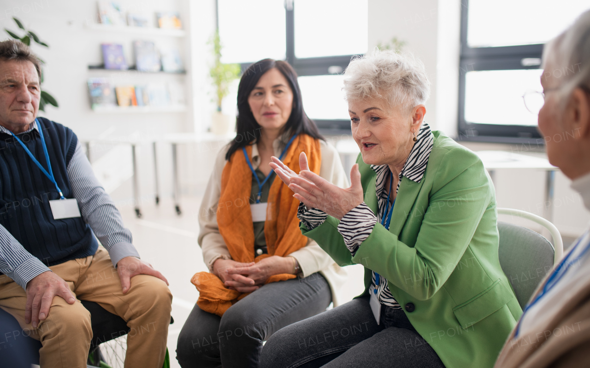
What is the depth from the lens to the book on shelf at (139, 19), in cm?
538.3
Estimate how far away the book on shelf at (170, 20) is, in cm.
566.4
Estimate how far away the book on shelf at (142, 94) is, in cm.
543.0
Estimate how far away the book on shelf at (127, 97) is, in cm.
530.5
